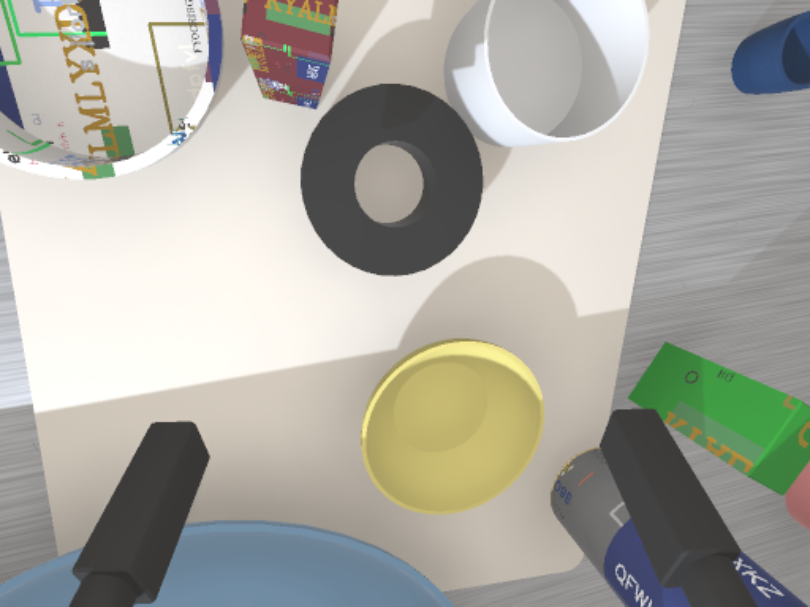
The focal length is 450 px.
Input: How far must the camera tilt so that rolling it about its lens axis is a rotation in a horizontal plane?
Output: ~20 deg.
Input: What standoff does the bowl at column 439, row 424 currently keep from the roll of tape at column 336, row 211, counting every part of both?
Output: ~32 mm.
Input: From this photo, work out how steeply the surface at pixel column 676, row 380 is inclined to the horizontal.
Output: ~90 deg.
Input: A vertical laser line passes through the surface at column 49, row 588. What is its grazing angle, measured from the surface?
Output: ~60 deg.
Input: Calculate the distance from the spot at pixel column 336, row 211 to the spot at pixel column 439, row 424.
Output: ~118 mm.
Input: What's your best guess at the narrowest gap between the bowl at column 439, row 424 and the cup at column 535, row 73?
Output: ~82 mm.
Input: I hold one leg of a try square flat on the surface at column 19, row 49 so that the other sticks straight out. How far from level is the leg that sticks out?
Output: ~90 deg.
